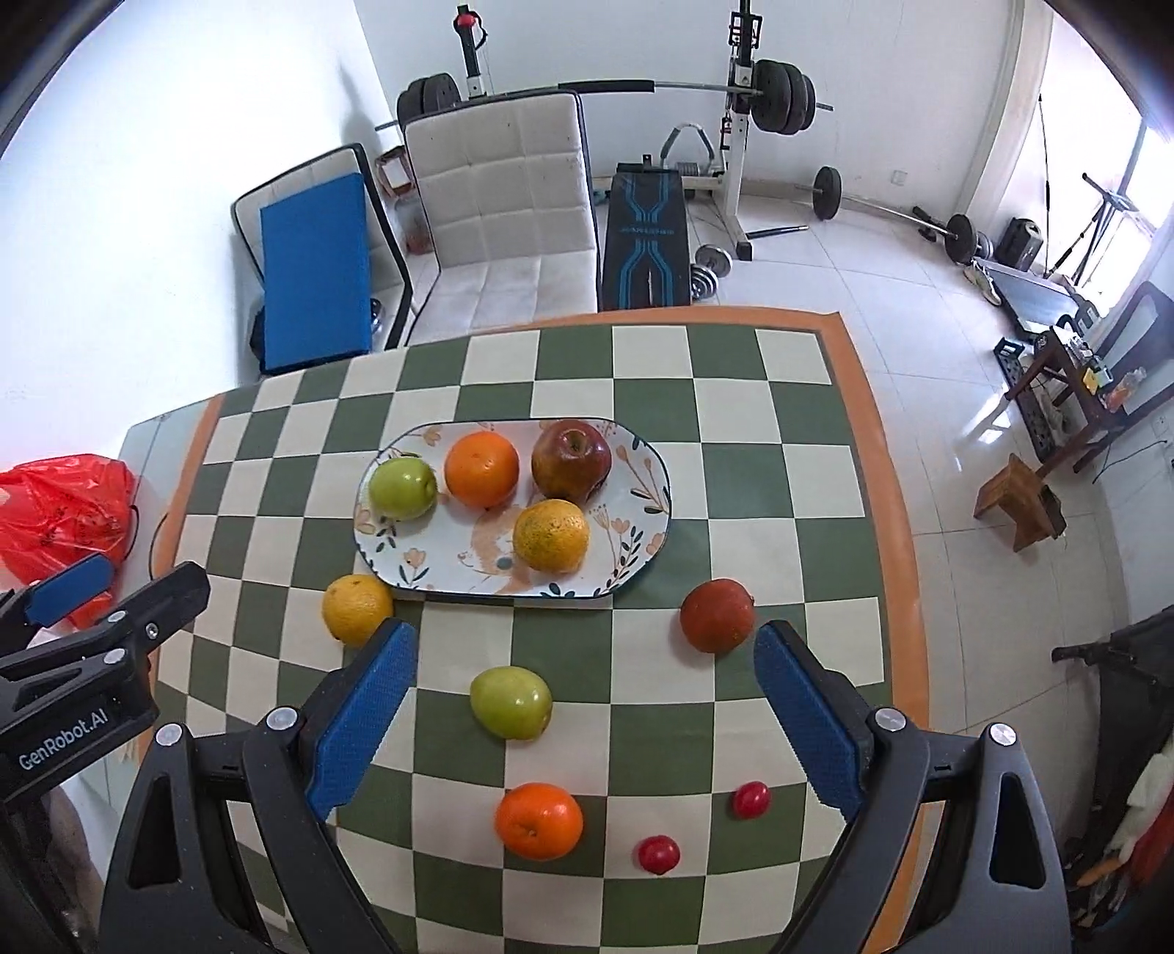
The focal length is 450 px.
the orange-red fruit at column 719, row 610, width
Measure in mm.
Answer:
About 54 millimetres
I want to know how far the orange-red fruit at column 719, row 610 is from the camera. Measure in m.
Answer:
About 0.297 metres
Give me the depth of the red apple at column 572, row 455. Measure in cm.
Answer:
About 34.0 centimetres
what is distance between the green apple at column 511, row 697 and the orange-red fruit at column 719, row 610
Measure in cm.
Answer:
About 15.5 centimetres
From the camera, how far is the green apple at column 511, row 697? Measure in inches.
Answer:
About 11.3 inches
